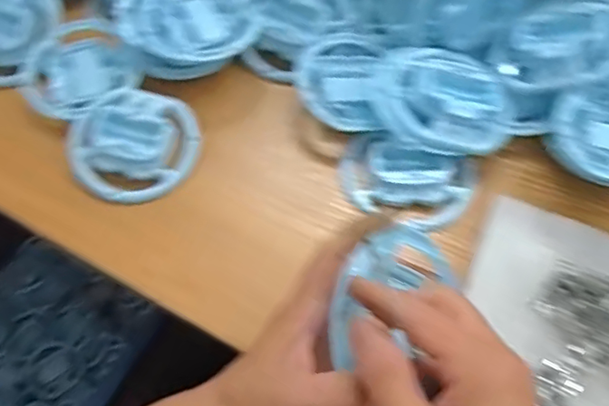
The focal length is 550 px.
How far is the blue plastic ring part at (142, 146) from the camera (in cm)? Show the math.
Edge pixels: (66, 146), (200, 146)
Real size: about 11.3 cm
Size in pixels = 200 - 66 = 134 px
Depth = focal length * real size / size in pixels = 550 * 11.3 / 134 = 46.4 cm
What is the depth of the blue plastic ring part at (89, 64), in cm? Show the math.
Edge pixels: (24, 97), (125, 45)
Real size: about 10.5 cm
Size in pixels = sqrt((125 - 24)^2 + (97 - 45)^2) = 114 px
Depth = focal length * real size / size in pixels = 550 * 10.5 / 114 = 50.7 cm
